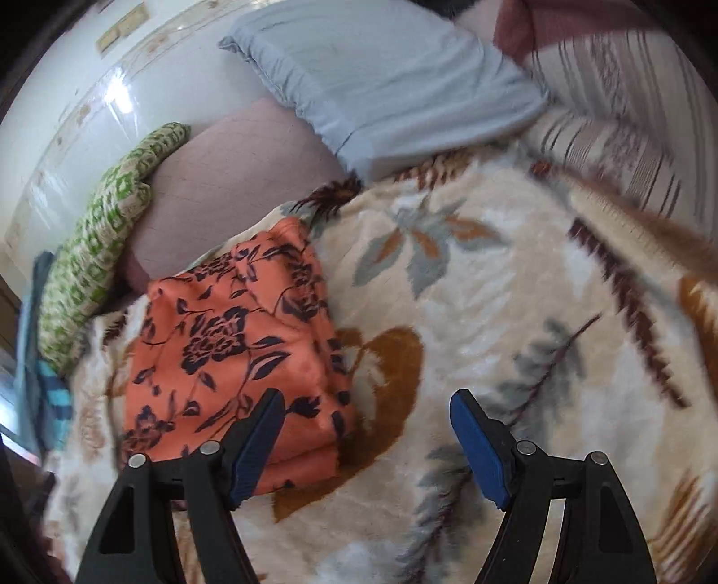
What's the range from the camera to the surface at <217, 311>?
229mm.
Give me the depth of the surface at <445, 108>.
255mm.
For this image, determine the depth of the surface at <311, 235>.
325mm.
